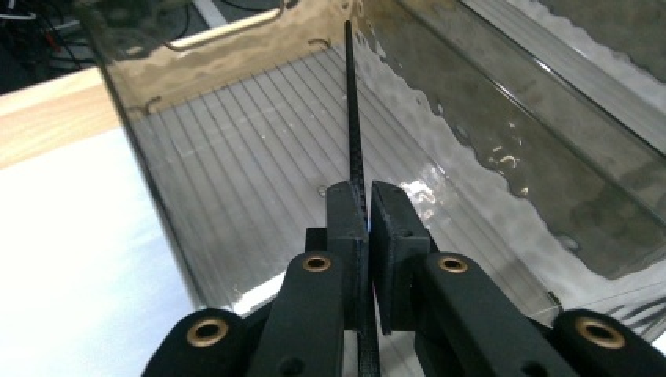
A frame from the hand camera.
**depth from camera for pixel (531,143)
Use a full sentence.**
Pixel (531,143) sits 15 cm from the camera.

**What's the camera depth reading for pixel (43,187)? Use a full sentence.**
Measured from the camera, pixel (43,187) is 21 cm away.

**how far is pixel (192,201) from pixel (512,173) in real life
Use a full sentence.**
The Euclidean distance from pixel (512,173) to pixel (192,201) measures 18 cm.

